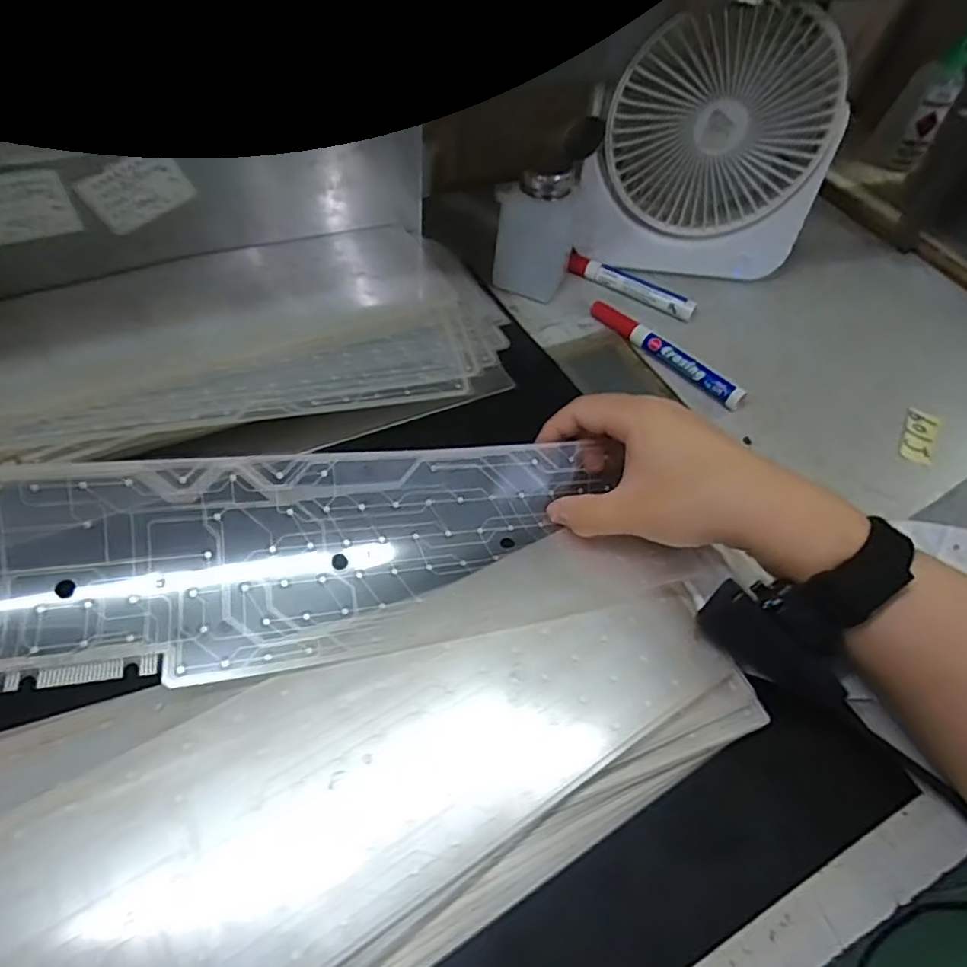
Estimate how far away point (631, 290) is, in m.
0.499
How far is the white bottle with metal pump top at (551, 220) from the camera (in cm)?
47.4
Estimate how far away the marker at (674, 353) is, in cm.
46.2
